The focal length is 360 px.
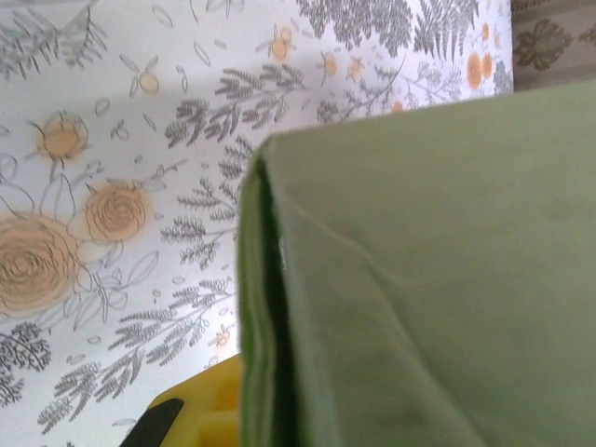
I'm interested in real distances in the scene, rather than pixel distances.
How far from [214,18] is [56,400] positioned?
0.205 m

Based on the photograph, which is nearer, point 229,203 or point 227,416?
point 227,416

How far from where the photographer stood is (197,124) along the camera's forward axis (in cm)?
19.6

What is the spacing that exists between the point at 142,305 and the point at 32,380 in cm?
5.3

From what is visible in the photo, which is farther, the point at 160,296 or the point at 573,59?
the point at 573,59

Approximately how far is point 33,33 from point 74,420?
0.170 m

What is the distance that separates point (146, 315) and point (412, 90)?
29.3cm

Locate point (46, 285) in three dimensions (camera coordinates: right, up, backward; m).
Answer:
(-0.110, -0.027, -0.155)

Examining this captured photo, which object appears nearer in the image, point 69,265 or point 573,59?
point 69,265

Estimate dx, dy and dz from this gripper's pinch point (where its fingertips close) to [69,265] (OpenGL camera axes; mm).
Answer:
(-105, 16, -67)

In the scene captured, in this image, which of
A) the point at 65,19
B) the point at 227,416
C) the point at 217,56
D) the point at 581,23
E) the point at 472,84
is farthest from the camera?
the point at 581,23

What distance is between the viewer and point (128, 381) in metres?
0.184

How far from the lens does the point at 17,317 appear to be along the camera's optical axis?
0.149 metres

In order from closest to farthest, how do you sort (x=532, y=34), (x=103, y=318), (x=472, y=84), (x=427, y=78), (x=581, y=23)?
(x=103, y=318) < (x=427, y=78) < (x=472, y=84) < (x=581, y=23) < (x=532, y=34)

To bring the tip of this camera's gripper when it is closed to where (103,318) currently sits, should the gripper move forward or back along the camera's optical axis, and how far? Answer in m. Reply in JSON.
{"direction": "forward", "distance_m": 0.079}

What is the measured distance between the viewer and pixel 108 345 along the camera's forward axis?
0.576 ft

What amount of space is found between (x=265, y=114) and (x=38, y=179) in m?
0.126

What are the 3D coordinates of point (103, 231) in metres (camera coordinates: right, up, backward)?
(-0.093, -0.003, -0.169)

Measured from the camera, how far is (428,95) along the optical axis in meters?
0.360

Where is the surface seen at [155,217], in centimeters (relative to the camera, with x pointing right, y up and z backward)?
(-7.4, 0.3, -18.5)

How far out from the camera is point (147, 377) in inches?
7.51

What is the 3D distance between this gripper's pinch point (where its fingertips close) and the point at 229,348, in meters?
0.146

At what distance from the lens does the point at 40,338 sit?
0.156 m

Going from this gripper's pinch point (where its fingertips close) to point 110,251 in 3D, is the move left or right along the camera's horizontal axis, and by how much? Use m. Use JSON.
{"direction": "left", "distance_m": 0.093}

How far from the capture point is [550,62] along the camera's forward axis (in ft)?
1.721

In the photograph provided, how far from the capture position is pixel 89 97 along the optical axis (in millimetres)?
159

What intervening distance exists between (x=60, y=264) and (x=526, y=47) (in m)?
0.650
